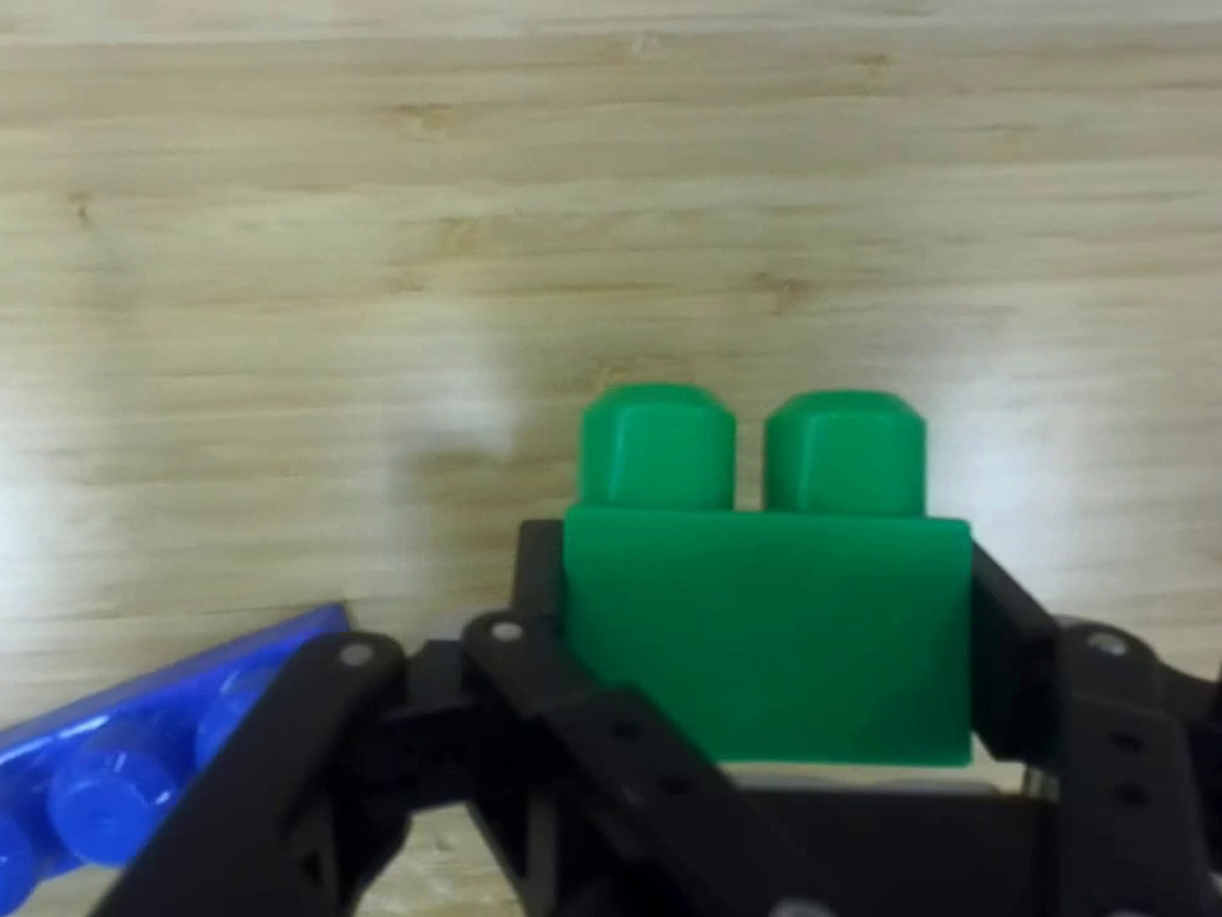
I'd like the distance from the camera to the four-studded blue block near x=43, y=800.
I'd say 193 mm.
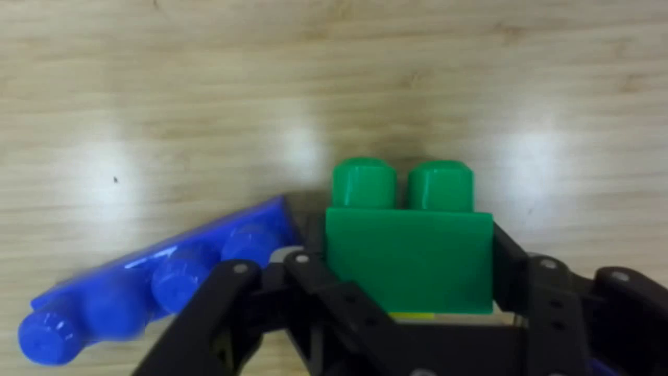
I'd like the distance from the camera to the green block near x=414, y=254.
I'd say 141 mm.
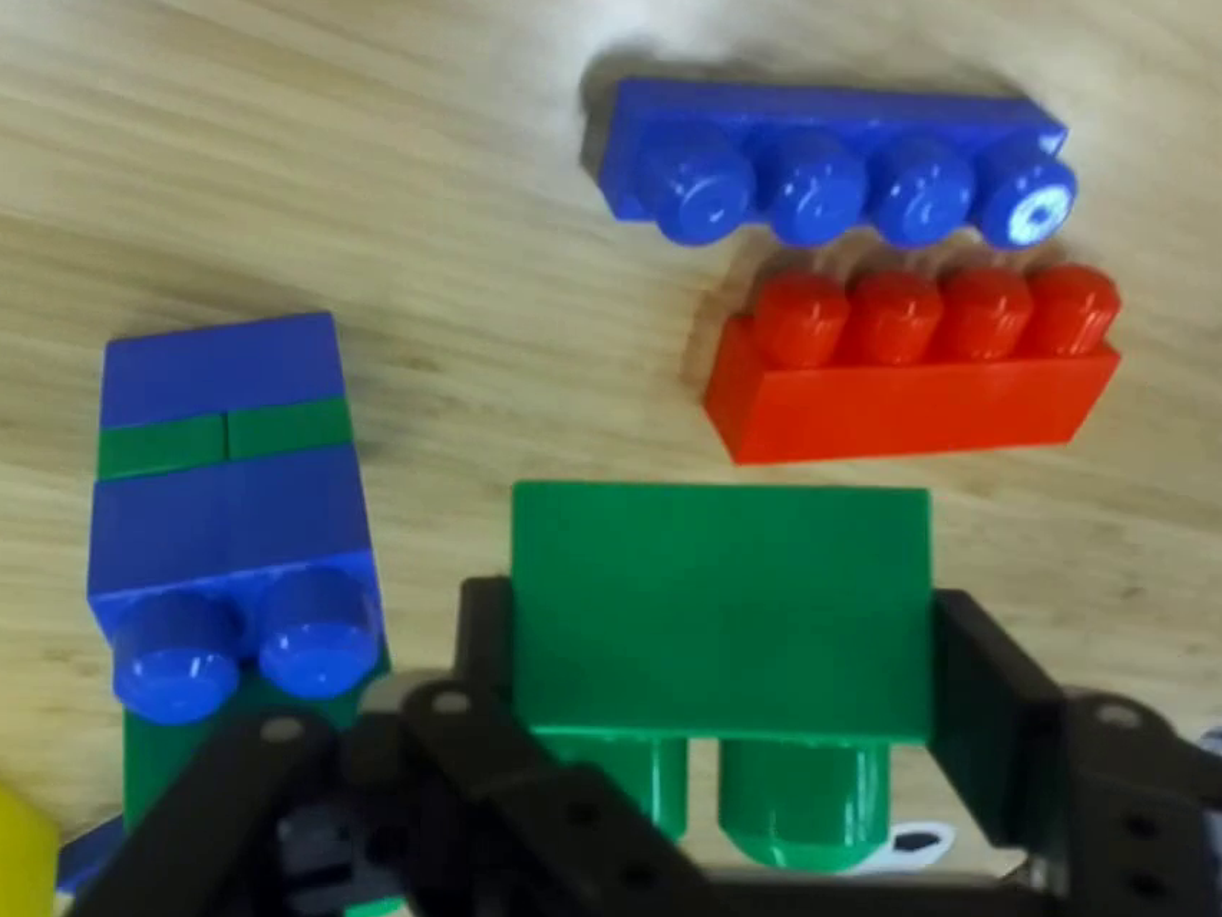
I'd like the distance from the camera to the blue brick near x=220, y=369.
I'd say 283 mm.
